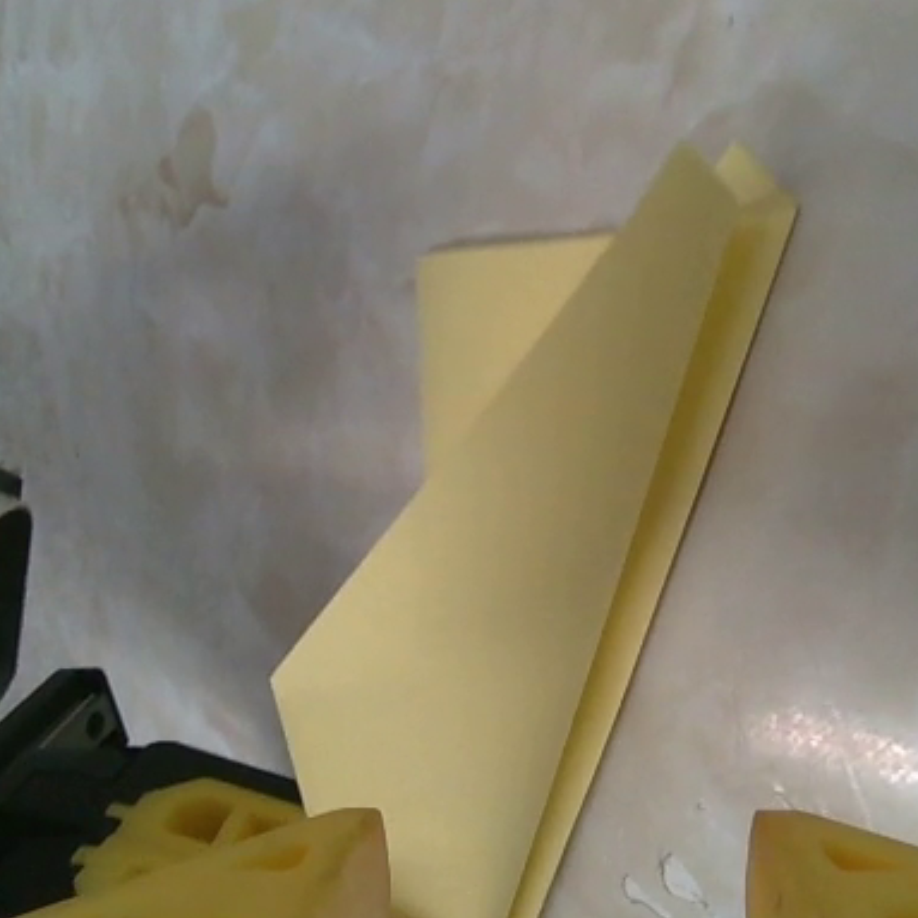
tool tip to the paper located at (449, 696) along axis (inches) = 1.7
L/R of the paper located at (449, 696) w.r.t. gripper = left
